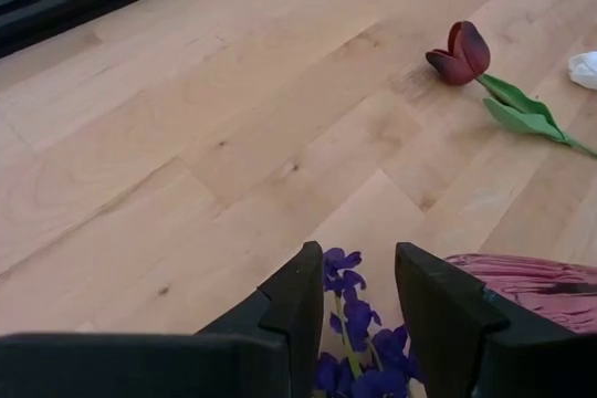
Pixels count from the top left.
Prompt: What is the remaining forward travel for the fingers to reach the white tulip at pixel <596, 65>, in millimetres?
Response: ~264 millimetres

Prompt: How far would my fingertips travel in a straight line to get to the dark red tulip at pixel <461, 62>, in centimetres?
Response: ~24.6 centimetres

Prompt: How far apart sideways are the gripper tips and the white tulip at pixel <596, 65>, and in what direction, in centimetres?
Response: 24.5 centimetres right

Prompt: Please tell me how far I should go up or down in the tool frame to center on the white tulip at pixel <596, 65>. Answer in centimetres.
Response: 6.4 centimetres up

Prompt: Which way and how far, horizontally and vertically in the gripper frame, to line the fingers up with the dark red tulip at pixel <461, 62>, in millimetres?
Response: 100 millimetres right, 64 millimetres up

